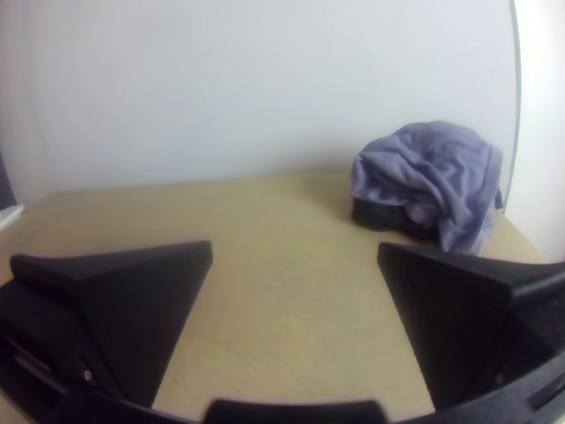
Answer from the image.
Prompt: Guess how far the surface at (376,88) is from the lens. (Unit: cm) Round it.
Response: 56 centimetres

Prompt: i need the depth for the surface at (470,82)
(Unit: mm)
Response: 505 millimetres

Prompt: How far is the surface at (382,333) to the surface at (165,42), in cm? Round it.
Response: 77 centimetres

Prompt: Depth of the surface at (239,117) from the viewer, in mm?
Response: 643 millimetres

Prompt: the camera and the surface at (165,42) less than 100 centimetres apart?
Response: yes

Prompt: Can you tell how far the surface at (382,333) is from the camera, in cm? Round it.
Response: 21 centimetres

